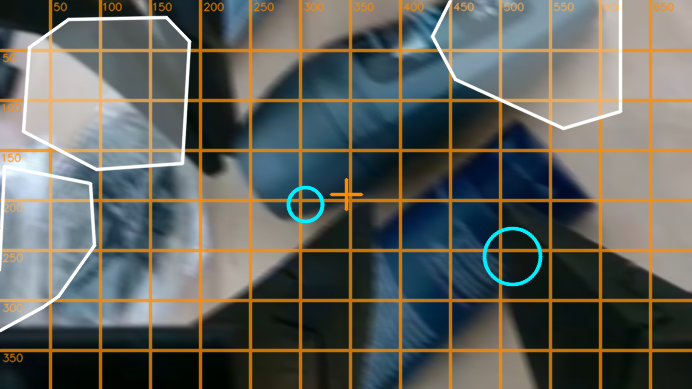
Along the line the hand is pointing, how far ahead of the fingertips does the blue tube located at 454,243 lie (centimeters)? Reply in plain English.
That'd be 1.0 centimeters.
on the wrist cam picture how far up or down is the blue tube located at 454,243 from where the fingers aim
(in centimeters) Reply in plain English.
Around 1.2 centimeters down, I think.
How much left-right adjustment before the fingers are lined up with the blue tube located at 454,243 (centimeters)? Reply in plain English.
Estimate: 0.5 centimeters right.
